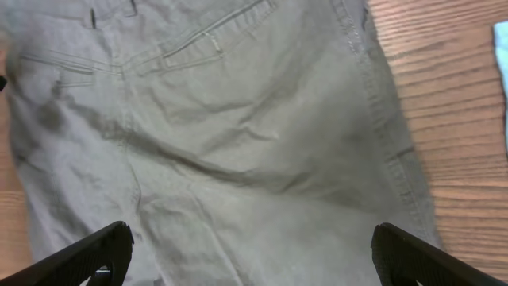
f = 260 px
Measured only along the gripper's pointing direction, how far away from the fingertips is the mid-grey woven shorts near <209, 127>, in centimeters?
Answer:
Around 20.1 centimeters.
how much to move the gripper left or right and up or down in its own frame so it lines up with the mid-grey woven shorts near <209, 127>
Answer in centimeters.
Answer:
Left: 5.0 centimeters / down: 3.6 centimeters.
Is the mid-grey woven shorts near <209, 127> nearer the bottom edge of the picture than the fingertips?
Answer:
No.
